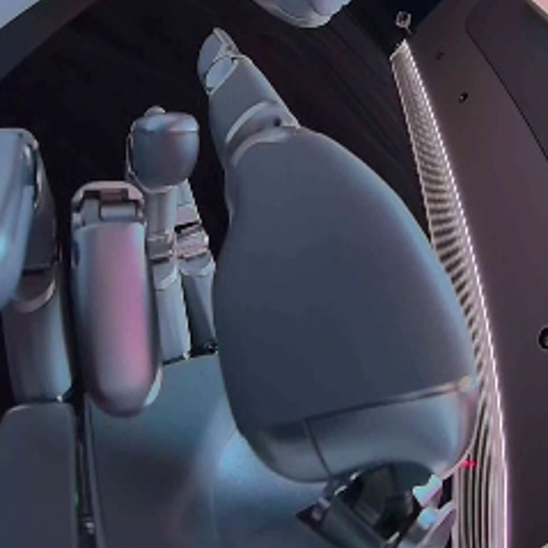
Input: depth of point (386, 88)
Use m. Use a full sentence.
Output: Point (386, 88) sits 2.15 m from the camera.
Input: depth of point (411, 147)
Use m. Use a full sentence.
Output: Point (411, 147) sits 2.01 m from the camera.
Input: depth of point (482, 83)
Use m. Use a full sentence.
Output: Point (482, 83) sits 1.60 m from the camera.
Input: depth of point (491, 134)
Use m. Use a full sentence.
Output: Point (491, 134) sits 1.48 m from the camera.
Input: depth of point (503, 186)
Use m. Use a full sentence.
Output: Point (503, 186) sits 1.36 m from the camera.
Input: depth of point (510, 310)
Use m. Use a full sentence.
Output: Point (510, 310) sits 1.19 m from the camera.
